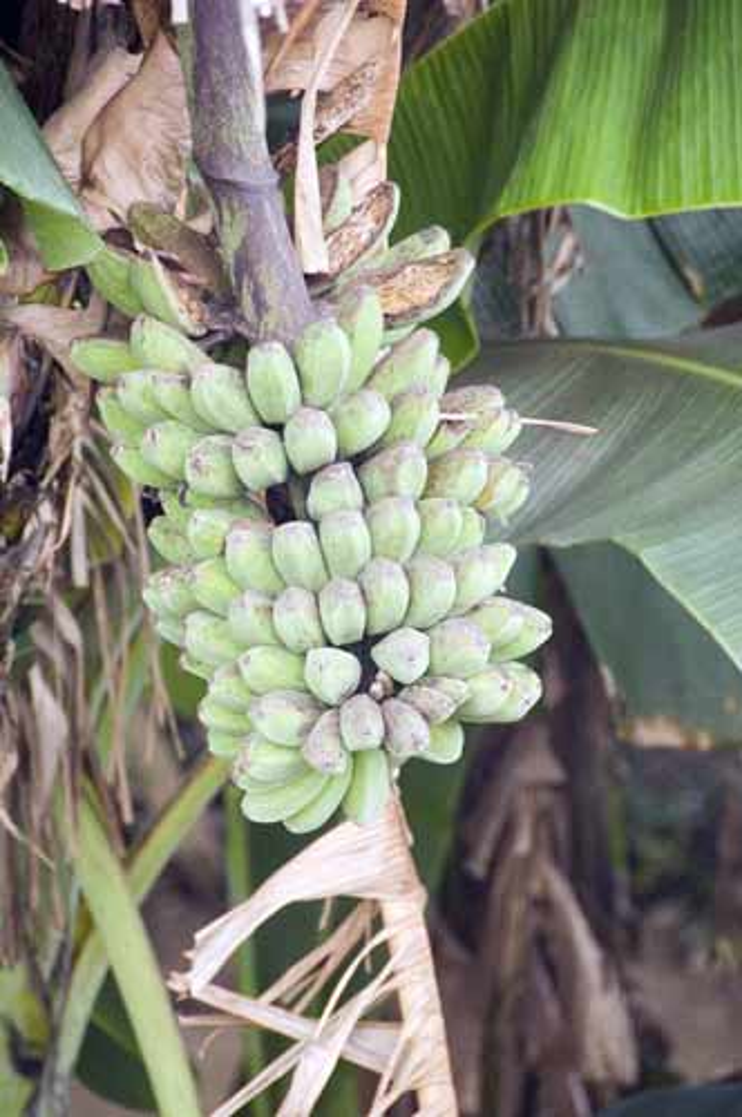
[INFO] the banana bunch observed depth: 1.96 meters
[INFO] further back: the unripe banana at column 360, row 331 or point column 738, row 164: point column 738, row 164
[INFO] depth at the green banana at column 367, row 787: 2.01 meters
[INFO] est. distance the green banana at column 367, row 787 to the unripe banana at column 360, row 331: 0.39 meters
